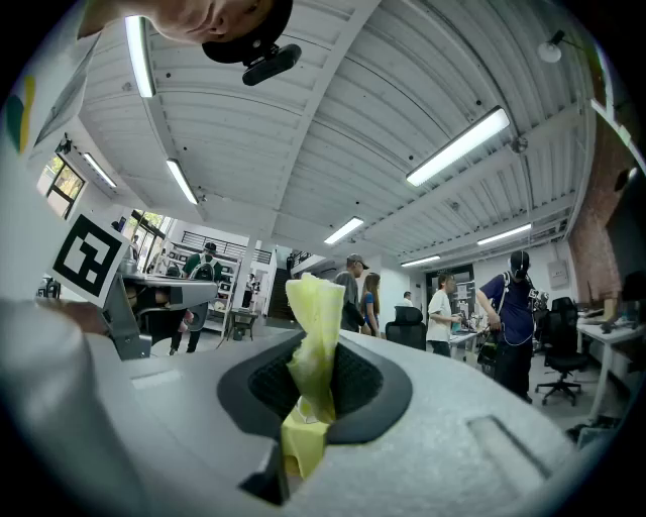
Input: What's the distance to the spot at x=355, y=223 from the camera position?
(A) 4.2 ft
(B) 16.1 ft
(C) 8.2 ft
(D) 2.1 ft
Output: C
Input: distance between the spot at x=184, y=177 and the spot at x=373, y=174?
(A) 9.4 ft
(B) 40.5 ft
(C) 19.5 ft
(D) 84.3 ft
Output: A
Input: Estimate the distance between the camera and the spot at x=373, y=174.
(A) 3.0 ft
(B) 1.5 ft
(C) 6.3 ft
(D) 13.0 ft
Output: C
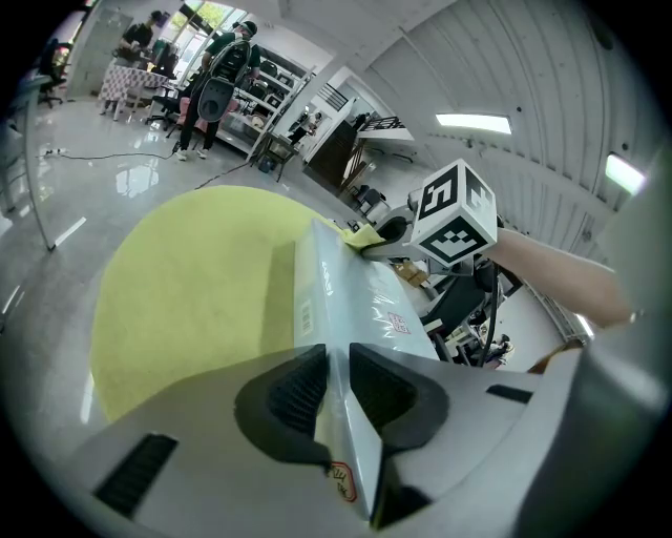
Input: What's the distance to the spot at x=218, y=181 from the camera position?
(A) 8.4 ft
(B) 4.7 ft
(C) 27.2 ft
(D) 15.1 ft
Output: B
Input: distance between the spot at x=410, y=229 and the cloth at x=359, y=239?
(A) 1.2 ft
(B) 0.7 ft
(C) 0.4 ft
(D) 0.3 ft
Output: D
Input: Estimate the distance between the camera and the spot at x=292, y=180.
(A) 10.4 ft
(B) 16.7 ft
Output: A
